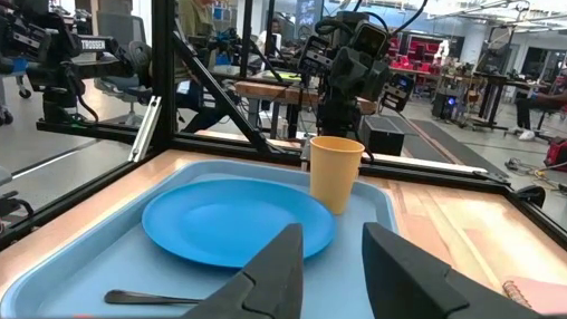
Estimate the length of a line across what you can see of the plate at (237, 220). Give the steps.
Actual size: about 23.5 cm
Edges: (143, 228), (334, 217)
Size in pixels = sqrt((334 - 143)^2 + (228 - 217)^2) = 191 px
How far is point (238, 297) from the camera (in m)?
0.063
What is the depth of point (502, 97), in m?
5.403
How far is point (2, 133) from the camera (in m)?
2.971
